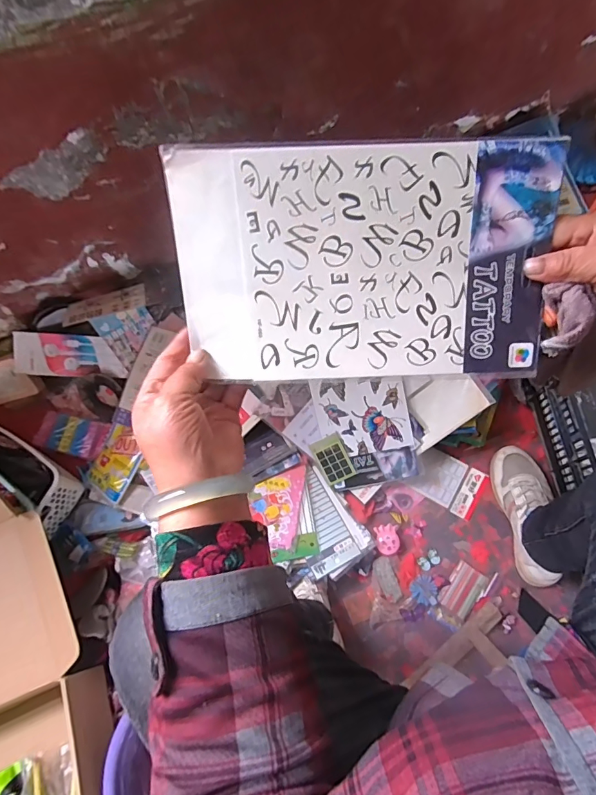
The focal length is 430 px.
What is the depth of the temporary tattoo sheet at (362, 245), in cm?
31.7
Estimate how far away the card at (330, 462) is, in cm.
77.2
